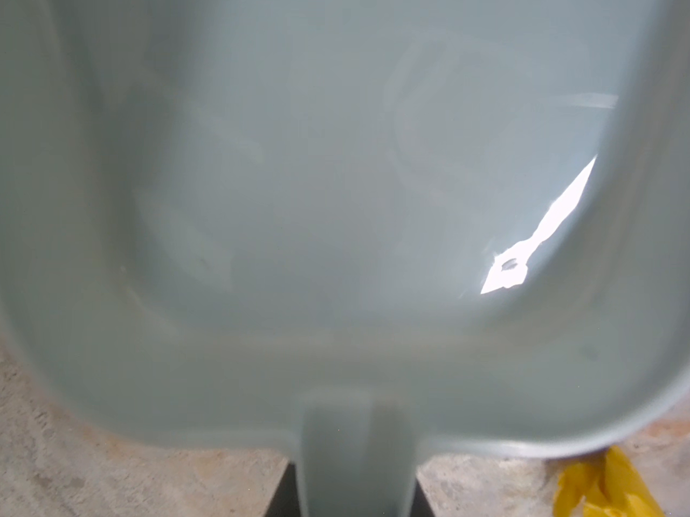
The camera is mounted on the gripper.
### Length of the straight line joining pixel (59, 466) and pixel (672, 35)?
[A] 21 centimeters [B] 95 centimeters [C] 10 centimeters [D] 44 centimeters
A

### Pixel (672, 35) closer than pixel (634, 431)?
[A] Yes [B] No
A

### Could you figure out which of pixel (598, 124) and pixel (16, 425) is farther away?
[A] pixel (16, 425) [B] pixel (598, 124)
A

### Need depth of pixel (59, 466) from the camera.
[A] 13 centimeters [B] 6 centimeters [C] 3 centimeters [D] 1 centimeter
A

### Report the point-to-point distance between pixel (97, 54) and pixel (634, 431).
[A] 17 centimeters [B] 24 centimeters
A

### What distance is pixel (97, 54) from the camera at?
[A] 3 centimeters [B] 8 centimeters [C] 5 centimeters [D] 2 centimeters
B

